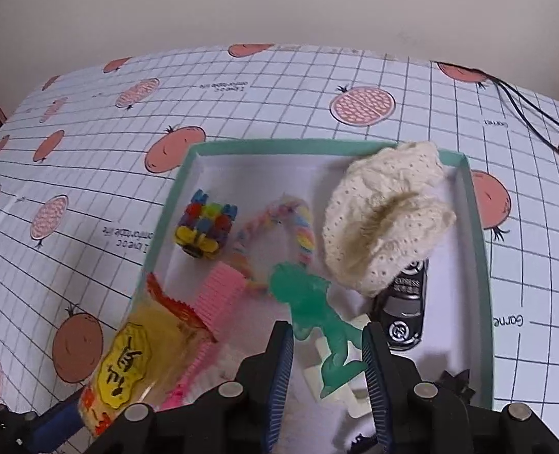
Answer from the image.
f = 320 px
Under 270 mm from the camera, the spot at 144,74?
no
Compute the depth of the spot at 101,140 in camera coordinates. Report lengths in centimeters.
The spot at 101,140 appears at a camera distance of 35.7 cm.
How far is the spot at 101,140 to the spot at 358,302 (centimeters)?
Measured in 3D, the distance from the spot at 101,140 to the spot at 358,302 is 36.6 cm.
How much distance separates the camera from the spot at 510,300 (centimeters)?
Measured from the camera, the spot at 510,300 is 17.6 cm away.
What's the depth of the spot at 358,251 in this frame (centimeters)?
In this image, the depth of the spot at 358,251 is roughly 19.2 cm.
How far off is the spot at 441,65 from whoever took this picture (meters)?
Measured from the camera, the spot at 441,65 is 0.315 m away.
